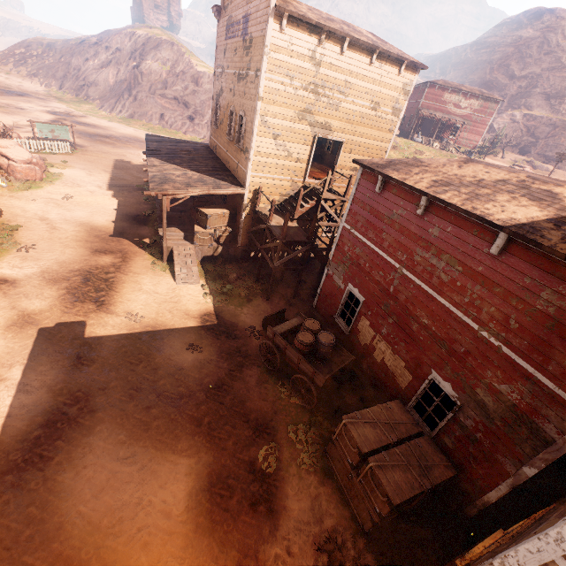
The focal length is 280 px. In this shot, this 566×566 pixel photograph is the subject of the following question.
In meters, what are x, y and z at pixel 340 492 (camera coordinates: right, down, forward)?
(1.52, 5.58, 7.55)

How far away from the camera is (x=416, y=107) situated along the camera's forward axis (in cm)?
4003

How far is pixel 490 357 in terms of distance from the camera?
20.0 feet

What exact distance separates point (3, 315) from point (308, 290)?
12518mm

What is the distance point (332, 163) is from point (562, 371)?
61.9ft

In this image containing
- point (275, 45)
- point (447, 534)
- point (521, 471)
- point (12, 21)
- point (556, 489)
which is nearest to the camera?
point (521, 471)

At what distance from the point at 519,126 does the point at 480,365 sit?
2523 inches

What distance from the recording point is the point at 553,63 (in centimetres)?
5531

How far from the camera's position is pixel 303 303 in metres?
14.4

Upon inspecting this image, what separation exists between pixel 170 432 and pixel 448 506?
7586mm

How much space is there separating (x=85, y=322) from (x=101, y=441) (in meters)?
4.87

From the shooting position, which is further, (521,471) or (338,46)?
(338,46)

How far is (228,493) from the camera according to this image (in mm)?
7016

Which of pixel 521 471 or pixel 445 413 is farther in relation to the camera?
pixel 445 413

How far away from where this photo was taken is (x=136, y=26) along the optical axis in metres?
62.2

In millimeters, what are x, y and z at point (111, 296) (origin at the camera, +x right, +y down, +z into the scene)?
(-7181, 575, 11875)

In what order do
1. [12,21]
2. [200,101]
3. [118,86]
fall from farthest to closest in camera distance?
1. [12,21]
2. [118,86]
3. [200,101]

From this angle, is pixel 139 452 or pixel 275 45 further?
pixel 275 45

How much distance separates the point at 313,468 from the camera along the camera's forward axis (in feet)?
25.9

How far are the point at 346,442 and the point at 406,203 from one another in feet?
21.8

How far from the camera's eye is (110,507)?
20.7 feet

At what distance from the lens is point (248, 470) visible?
7.54 metres

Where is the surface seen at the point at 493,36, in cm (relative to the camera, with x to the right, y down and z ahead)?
(4903, -5750, 6606)
